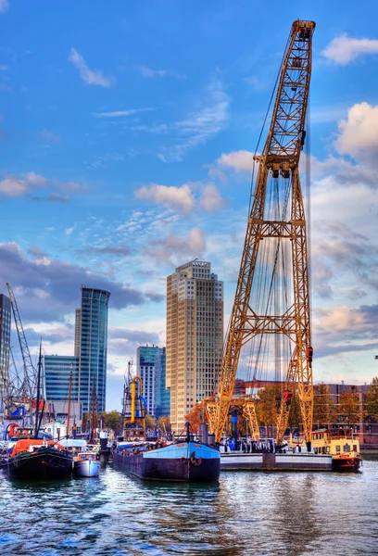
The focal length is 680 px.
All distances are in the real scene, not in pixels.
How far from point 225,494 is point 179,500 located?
6.55 metres

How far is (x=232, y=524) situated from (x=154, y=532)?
4.75 metres

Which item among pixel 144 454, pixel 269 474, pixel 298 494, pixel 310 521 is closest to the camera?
pixel 310 521

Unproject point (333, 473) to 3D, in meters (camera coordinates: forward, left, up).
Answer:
(77.06, -16.45, -22.24)

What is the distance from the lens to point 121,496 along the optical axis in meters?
51.3

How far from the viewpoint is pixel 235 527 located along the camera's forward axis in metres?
35.6

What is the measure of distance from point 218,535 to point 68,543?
727 cm

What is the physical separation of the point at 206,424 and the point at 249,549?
42119 millimetres

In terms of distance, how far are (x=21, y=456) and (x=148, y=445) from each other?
13.7 metres

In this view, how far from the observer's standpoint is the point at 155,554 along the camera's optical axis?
28.7 meters

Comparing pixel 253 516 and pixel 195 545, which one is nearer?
pixel 195 545

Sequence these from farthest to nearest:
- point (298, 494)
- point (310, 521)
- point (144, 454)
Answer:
1. point (144, 454)
2. point (298, 494)
3. point (310, 521)

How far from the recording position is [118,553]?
2897 cm

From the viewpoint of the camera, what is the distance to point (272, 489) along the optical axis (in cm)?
5688

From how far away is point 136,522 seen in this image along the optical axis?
37594 millimetres

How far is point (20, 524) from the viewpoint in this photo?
36.9m

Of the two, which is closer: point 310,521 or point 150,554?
point 150,554

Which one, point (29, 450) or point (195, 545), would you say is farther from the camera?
point (29, 450)

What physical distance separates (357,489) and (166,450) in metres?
16.5

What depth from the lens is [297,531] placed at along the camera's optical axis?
34531 millimetres

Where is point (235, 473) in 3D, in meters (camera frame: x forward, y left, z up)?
(76.25, -5.25, -22.00)

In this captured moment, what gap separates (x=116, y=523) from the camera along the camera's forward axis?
37.5 metres

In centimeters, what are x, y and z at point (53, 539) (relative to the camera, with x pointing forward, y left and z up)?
(3209, 641, -1237)
